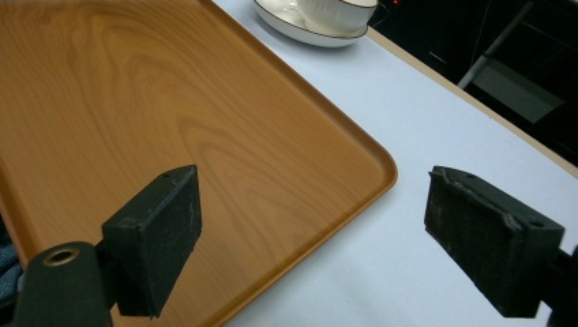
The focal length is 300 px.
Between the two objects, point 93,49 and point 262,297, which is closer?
point 262,297

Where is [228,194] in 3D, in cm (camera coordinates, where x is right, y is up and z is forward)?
(-4.4, -2.3, 21.6)

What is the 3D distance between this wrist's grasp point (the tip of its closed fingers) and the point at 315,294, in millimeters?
108

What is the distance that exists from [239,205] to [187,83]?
14.3 centimetres

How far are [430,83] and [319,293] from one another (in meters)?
0.378

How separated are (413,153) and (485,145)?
0.126 meters

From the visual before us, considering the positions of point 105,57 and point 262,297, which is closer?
point 262,297

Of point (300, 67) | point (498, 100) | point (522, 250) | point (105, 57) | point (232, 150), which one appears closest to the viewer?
point (522, 250)

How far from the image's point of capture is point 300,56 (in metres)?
0.388

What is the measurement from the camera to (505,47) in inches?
59.97

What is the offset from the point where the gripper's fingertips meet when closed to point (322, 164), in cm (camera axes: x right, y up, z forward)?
(2.1, 0.6, 15.0)

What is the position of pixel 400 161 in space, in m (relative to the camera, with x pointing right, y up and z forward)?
(0.113, 0.002, 0.301)

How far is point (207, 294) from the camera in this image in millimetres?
169

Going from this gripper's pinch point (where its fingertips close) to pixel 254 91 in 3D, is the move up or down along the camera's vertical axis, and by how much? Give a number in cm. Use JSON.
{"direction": "up", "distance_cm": 8.0}

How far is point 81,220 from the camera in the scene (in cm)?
17.6

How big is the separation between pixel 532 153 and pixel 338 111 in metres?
0.285

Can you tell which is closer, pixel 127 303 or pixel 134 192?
pixel 127 303

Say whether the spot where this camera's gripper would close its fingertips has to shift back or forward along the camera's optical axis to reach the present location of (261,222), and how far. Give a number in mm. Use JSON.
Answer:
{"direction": "forward", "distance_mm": 95}

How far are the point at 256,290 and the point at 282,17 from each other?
40.0cm

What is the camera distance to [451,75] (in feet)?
6.149

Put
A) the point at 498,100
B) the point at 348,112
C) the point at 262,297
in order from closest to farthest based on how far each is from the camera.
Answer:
the point at 262,297 → the point at 348,112 → the point at 498,100

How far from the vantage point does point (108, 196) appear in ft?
0.624

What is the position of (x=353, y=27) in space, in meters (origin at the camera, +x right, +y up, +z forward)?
(0.088, 0.182, 0.398)

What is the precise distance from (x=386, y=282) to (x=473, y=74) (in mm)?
1858

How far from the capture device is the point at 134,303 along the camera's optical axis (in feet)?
0.225

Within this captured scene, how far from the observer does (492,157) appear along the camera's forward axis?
0.355 m

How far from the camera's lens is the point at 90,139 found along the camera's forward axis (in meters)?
0.214
